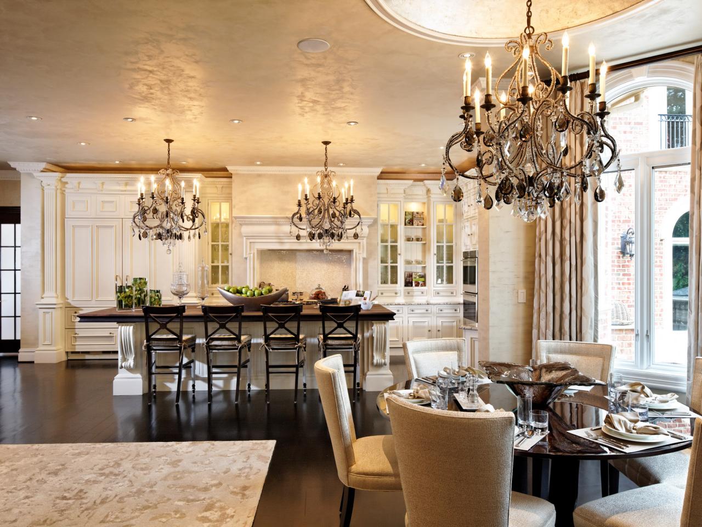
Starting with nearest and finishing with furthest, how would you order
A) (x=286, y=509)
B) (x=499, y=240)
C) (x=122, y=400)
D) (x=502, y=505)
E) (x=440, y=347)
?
(x=502, y=505) → (x=286, y=509) → (x=440, y=347) → (x=499, y=240) → (x=122, y=400)

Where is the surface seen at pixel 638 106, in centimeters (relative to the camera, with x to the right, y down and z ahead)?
(229, -125, 400)

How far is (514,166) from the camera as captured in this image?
2631mm

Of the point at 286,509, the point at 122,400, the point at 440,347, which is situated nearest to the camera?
the point at 286,509

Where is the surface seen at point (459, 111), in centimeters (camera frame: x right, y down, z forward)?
(108, -151, 501)

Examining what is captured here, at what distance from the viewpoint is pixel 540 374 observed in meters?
2.50

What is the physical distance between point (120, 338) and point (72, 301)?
2.98m

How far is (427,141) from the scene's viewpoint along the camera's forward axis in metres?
6.23

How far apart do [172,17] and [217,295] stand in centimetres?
550

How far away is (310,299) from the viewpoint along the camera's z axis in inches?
298

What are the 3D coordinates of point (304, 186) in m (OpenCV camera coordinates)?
(-0.71, -1.17, 7.64)

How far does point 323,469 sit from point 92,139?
486cm

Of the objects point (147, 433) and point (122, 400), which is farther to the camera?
point (122, 400)

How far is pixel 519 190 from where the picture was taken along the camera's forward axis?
7.30 feet

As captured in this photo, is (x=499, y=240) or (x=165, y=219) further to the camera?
(x=165, y=219)

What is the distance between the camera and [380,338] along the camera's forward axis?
562 cm

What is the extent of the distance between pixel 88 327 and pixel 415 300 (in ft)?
16.9

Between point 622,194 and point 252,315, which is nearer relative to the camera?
point 622,194

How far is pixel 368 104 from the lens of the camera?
4.74m

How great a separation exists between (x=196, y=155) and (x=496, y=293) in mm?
4804

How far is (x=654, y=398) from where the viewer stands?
2.43 metres

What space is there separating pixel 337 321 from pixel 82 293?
4.76m

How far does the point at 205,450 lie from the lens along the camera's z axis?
3.80 meters
